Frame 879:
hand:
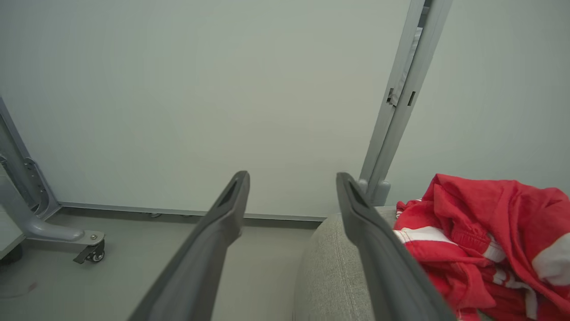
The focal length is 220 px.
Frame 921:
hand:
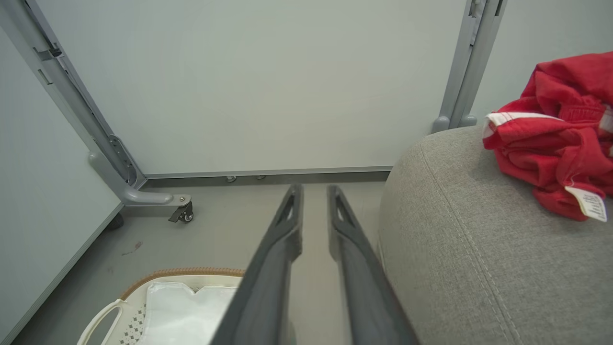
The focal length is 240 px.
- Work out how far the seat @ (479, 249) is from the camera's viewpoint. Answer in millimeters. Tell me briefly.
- Roughly 216 mm.
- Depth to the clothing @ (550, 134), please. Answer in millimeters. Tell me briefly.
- The clothing @ (550, 134) sits about 202 mm away.
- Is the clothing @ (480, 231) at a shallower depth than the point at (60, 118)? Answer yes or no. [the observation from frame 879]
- yes
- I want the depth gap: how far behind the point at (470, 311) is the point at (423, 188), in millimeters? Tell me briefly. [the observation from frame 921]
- It's 117 mm deeper.
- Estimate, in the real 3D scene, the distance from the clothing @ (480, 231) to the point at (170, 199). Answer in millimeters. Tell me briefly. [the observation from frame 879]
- That's roughly 716 mm.
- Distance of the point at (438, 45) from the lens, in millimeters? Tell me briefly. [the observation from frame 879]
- 473 mm or so.
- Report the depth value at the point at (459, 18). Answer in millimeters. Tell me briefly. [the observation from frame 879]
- Somewhere near 446 mm.
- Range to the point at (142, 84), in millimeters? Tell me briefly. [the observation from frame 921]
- It's 611 mm away.
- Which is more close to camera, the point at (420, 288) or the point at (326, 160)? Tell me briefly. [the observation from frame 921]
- The point at (420, 288) is nearer.
